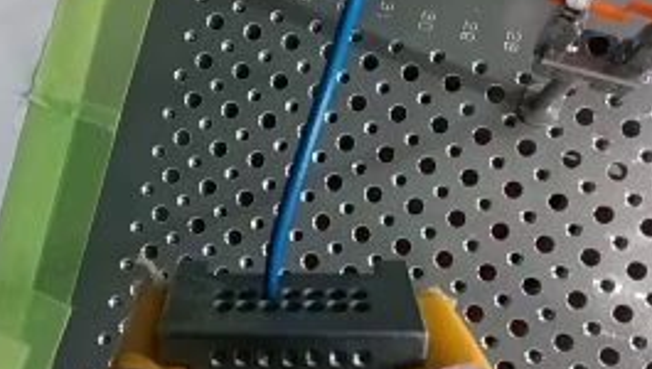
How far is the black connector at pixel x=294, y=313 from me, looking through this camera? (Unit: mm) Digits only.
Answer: 118
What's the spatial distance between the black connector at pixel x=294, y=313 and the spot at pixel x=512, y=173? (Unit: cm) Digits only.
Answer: 24.8
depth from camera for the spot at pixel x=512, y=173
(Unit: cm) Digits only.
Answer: 34.7
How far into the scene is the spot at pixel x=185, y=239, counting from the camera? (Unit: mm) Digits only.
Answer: 366
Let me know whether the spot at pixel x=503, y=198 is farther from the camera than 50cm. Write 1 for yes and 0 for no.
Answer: 0
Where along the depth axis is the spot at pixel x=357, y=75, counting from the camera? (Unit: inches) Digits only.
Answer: 14.1
